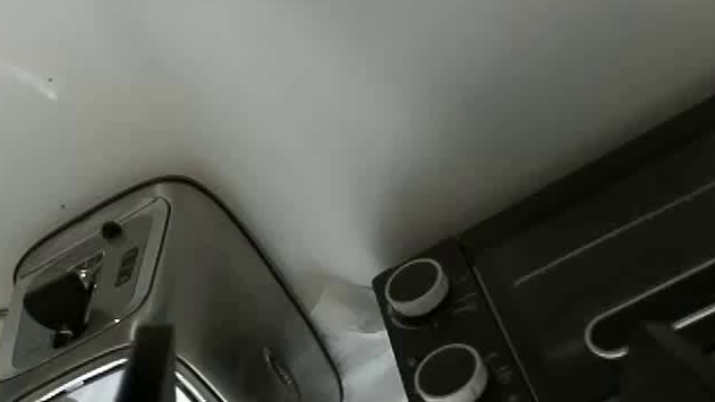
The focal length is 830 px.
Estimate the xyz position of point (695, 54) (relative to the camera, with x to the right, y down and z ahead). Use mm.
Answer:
(222, -96, 599)

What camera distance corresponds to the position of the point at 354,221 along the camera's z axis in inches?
24.85

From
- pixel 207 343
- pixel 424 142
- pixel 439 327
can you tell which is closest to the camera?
pixel 207 343

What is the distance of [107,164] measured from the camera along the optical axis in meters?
0.59

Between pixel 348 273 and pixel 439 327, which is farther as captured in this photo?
pixel 348 273

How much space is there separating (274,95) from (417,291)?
6.57 inches

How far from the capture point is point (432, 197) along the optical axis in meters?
0.63

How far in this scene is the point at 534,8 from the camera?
0.57 m

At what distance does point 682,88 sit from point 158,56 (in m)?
0.36

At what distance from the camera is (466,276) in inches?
23.05

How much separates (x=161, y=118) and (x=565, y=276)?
29.2cm

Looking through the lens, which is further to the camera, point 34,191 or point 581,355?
point 34,191

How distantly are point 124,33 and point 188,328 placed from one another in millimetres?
211

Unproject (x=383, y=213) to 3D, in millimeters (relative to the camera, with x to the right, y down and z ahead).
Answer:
(18, 10, 631)

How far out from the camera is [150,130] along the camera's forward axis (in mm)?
582

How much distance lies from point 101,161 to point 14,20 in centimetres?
11.2

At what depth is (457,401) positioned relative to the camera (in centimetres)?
50.3

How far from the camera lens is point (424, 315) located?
1.875ft

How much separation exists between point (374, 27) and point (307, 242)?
16.9cm

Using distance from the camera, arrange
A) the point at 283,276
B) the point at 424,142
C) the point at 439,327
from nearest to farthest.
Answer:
the point at 439,327 → the point at 424,142 → the point at 283,276

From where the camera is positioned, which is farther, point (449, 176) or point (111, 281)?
point (449, 176)

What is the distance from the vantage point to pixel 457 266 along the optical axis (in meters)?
0.60

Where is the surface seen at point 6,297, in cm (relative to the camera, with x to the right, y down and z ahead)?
(-27.9, 7.6, 62.9)
